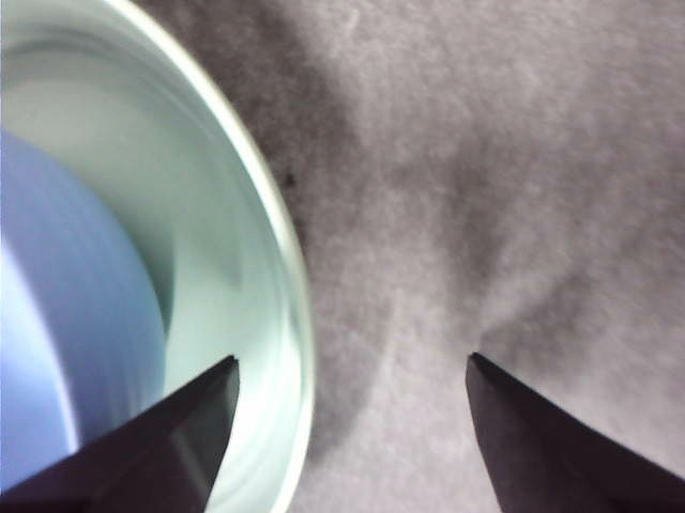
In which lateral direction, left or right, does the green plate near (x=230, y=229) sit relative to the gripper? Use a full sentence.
Compared with the jaws, the green plate near (x=230, y=229) is off to the left.

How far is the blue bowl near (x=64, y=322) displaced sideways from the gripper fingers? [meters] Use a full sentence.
In the left-right direction, the blue bowl near (x=64, y=322) is displaced from the claw by 0.05 meters left.

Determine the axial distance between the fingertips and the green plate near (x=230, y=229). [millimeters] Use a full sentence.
Projected onto the approach axis, the distance from the fingertips to the green plate near (x=230, y=229) comes to 33 millimeters.

